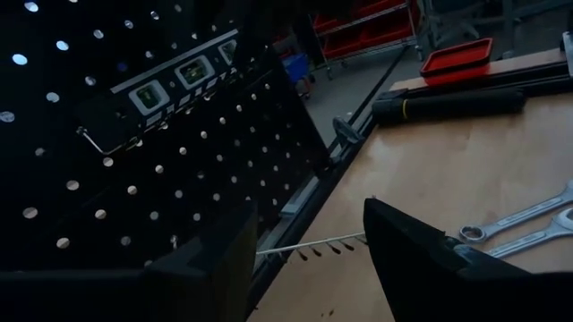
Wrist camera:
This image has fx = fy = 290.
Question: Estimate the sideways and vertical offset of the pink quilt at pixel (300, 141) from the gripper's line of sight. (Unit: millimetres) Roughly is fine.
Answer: not found

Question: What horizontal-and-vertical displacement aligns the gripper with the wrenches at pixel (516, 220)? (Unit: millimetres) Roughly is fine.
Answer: right: 211 and down: 92

